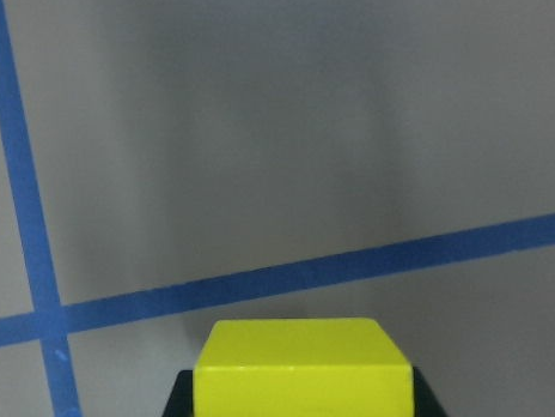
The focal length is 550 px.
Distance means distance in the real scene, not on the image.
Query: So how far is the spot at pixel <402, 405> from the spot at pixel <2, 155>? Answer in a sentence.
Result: The actual distance between the spot at pixel <402, 405> and the spot at pixel <2, 155> is close to 15.3 cm.
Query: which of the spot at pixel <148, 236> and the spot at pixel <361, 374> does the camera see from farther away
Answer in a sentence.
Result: Out of the spot at pixel <148, 236> and the spot at pixel <361, 374>, the one further from the camera is the spot at pixel <148, 236>.
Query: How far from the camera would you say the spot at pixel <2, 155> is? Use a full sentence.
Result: The distance from the camera to the spot at pixel <2, 155> comes out to 19.0 cm.
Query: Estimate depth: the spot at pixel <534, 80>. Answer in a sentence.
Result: In this image, the depth of the spot at pixel <534, 80> is roughly 18.5 cm.
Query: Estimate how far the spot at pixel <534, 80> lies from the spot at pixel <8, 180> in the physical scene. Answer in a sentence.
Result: The segment joining the spot at pixel <8, 180> and the spot at pixel <534, 80> has a length of 18.1 cm.
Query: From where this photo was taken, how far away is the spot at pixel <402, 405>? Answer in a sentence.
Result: From the viewpoint of this photo, the spot at pixel <402, 405> is 12.7 cm away.
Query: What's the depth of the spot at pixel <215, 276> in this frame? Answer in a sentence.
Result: By my estimate, the spot at pixel <215, 276> is 18.9 cm from the camera.
